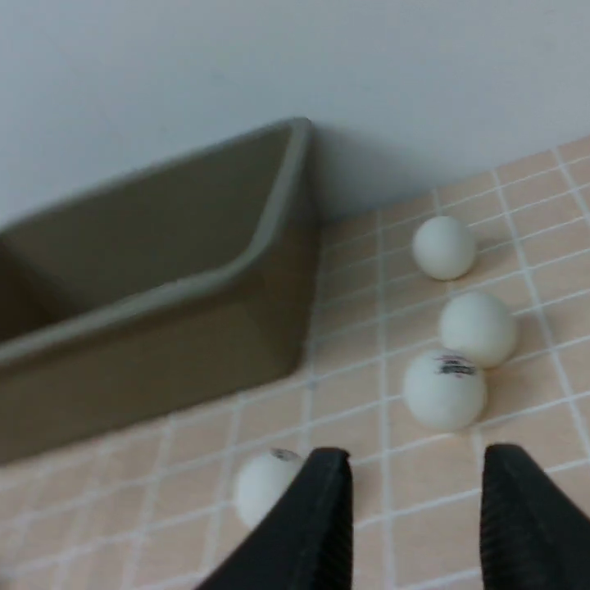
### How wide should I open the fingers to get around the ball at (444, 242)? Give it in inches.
1.5

